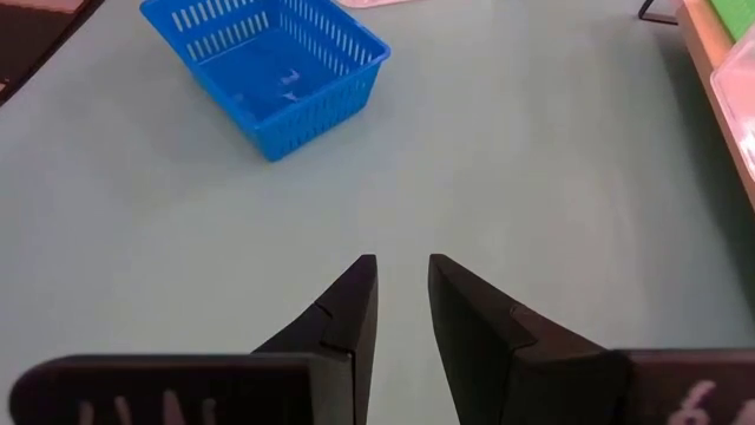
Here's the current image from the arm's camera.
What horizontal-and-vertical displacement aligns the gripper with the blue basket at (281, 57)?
left by 9.0 centimetres, up by 6.3 centimetres
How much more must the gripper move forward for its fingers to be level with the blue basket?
25.2 centimetres
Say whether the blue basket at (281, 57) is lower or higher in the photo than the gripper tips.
higher
